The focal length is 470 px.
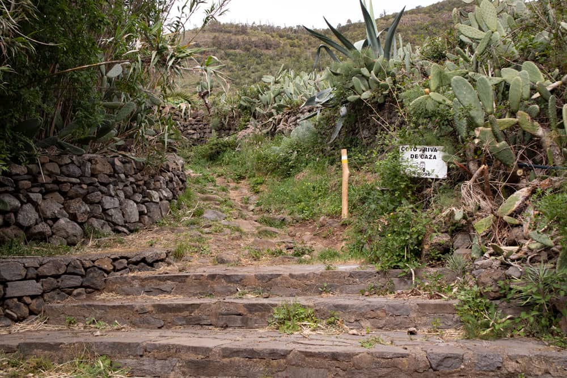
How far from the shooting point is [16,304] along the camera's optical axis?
4641 mm

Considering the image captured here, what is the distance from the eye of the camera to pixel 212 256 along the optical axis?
20.5 feet

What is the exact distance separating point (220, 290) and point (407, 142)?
287cm

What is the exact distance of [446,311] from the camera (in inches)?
162

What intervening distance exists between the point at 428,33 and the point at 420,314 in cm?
849

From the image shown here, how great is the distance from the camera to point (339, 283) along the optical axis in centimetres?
483

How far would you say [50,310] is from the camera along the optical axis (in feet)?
15.8

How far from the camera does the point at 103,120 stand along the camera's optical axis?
630cm

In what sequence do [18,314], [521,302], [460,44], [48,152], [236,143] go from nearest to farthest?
[521,302] < [18,314] < [48,152] < [460,44] < [236,143]

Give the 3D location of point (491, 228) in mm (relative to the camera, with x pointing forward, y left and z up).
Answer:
(4555, -2004, -383)

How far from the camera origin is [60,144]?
19.9ft

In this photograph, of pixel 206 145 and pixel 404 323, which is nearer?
pixel 404 323

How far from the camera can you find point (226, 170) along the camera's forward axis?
1128 cm

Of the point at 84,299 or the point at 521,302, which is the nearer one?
the point at 521,302

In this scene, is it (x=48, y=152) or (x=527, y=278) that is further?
(x=48, y=152)

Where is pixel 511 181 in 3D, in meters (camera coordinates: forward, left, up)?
(4.97, -2.40, 0.08)

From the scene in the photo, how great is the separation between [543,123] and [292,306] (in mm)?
3334

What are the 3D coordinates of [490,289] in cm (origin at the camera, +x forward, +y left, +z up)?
(401, -176, -85)

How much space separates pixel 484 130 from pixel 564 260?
164 cm

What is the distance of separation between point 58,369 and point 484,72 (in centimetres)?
550

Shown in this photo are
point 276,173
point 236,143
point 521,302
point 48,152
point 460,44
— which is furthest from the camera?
point 236,143

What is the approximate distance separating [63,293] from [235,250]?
2257 millimetres

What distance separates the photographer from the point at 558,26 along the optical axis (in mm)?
5379
